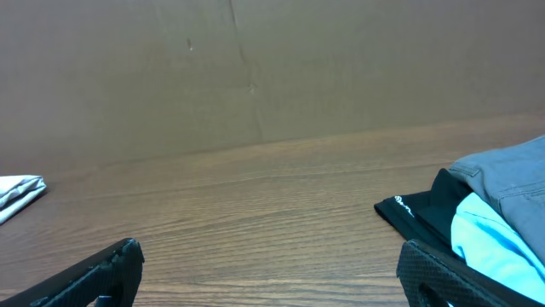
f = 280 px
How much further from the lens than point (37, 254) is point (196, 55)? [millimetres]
138

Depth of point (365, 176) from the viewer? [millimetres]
450

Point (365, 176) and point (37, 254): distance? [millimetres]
530

